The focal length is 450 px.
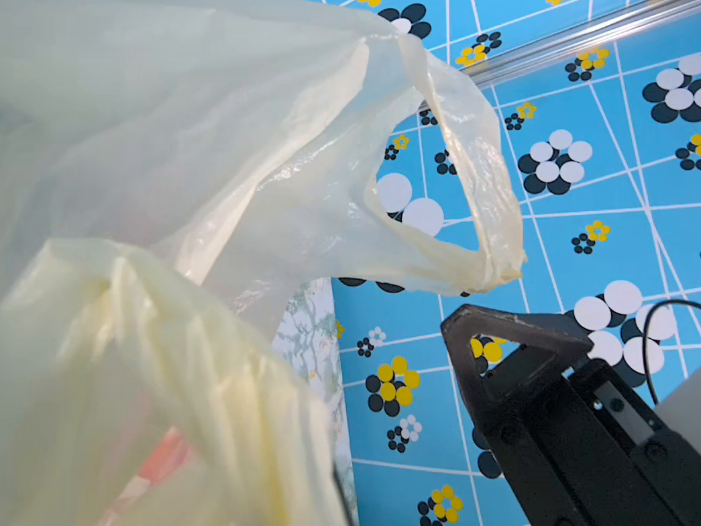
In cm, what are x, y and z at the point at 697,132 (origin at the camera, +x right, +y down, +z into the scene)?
(52.5, -19.2, 73.7)

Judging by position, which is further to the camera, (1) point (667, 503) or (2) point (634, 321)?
(2) point (634, 321)

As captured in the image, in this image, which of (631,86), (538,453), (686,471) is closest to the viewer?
(686,471)

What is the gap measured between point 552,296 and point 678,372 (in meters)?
0.172

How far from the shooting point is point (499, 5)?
0.716m

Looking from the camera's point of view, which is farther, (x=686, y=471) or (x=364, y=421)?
(x=364, y=421)

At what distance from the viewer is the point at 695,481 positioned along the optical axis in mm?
190

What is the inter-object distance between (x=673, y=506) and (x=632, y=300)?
0.619 metres

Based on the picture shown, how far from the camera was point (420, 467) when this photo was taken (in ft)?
2.611

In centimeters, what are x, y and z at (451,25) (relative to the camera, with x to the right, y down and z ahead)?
(16.9, -37.7, 74.1)

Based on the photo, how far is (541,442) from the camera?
9.01 inches

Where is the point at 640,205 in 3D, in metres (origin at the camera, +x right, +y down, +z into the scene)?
(0.442, -0.089, 0.748)

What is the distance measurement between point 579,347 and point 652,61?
30.07 inches

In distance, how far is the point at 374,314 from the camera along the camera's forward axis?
86.5 centimetres

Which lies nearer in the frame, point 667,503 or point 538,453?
point 667,503

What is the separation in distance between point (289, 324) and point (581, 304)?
449mm

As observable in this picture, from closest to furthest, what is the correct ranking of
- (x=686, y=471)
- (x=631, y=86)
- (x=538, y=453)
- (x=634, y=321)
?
1. (x=686, y=471)
2. (x=538, y=453)
3. (x=634, y=321)
4. (x=631, y=86)

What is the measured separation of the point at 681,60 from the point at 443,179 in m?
0.406

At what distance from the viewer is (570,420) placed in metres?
0.227

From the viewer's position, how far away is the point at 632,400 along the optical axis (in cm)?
22.5

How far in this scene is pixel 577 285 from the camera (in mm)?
762

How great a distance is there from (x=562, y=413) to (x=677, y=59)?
0.779 meters

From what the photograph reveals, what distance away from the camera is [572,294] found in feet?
2.498
